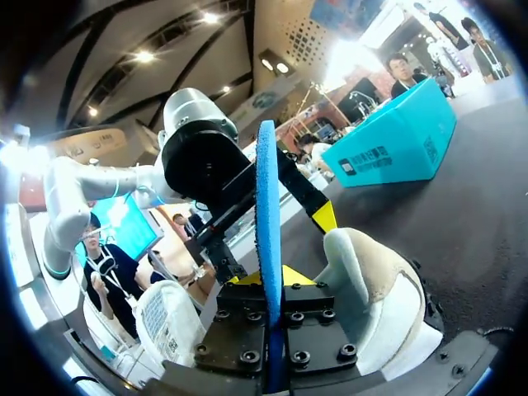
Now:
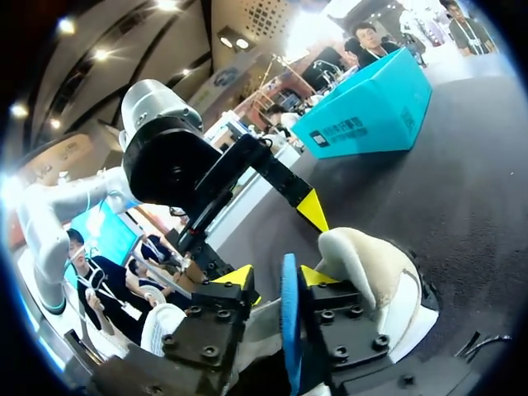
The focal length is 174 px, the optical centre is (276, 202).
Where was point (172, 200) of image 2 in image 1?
[199, 197]
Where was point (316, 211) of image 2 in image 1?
[330, 221]
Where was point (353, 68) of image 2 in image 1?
[387, 101]
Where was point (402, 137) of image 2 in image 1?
[424, 166]
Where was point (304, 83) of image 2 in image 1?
[340, 114]
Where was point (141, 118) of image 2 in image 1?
[182, 120]
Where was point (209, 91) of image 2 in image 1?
[248, 111]
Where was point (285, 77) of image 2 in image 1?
[322, 106]
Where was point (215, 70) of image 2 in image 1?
[255, 91]
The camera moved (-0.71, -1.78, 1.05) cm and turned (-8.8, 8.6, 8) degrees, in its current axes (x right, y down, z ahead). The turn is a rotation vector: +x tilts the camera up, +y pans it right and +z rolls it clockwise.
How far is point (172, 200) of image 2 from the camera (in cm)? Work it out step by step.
In image 1: (199, 197)
Lens distortion: too large to triangulate
Depth ≈ 13.1 cm
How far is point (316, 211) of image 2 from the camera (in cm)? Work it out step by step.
In image 1: (330, 221)
Lens distortion: small
Without the rotation = (330, 221) rotated by (8.8, -8.6, -8) degrees = (303, 188)
Shift in y = 188 - 211 = -23 px
Pixels from centre = 188 - 202 = -14 px
Depth = (focal length * move down - pixels from centre * move ahead) / shift = (174 * (-1.78) - (-14) * 1.05) / (-23) = (-309.72 - (-14.7)) / (-23) = -295.02 / (-23) = 12.8 cm
